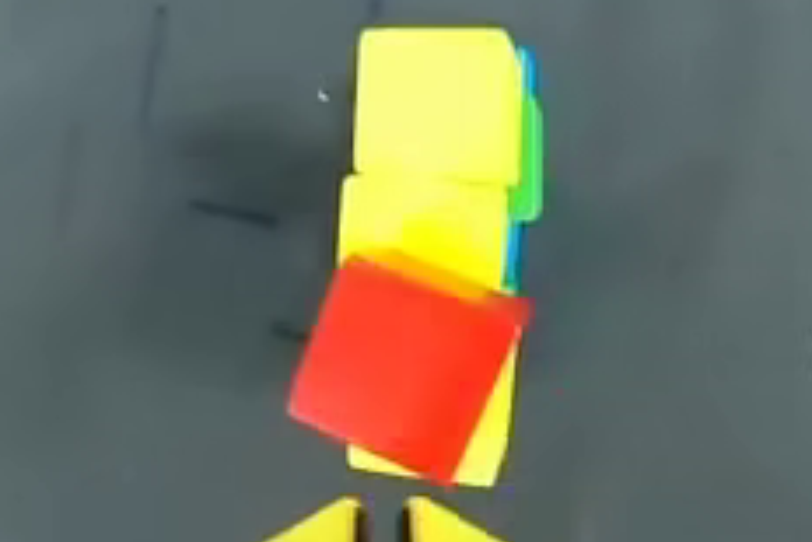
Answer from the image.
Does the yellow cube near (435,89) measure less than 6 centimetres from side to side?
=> yes
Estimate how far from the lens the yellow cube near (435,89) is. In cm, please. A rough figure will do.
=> about 15 centimetres
